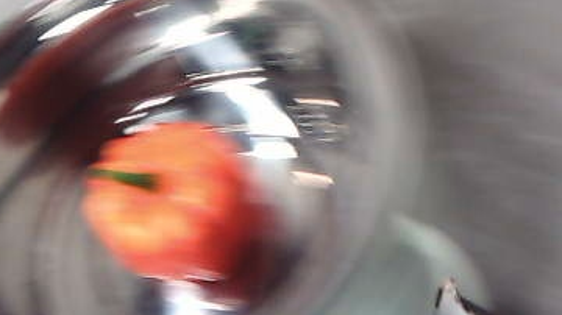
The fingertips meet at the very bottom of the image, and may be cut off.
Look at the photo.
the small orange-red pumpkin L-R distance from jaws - Left by 1.8 cm.
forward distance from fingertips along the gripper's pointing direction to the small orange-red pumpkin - 17.4 cm.
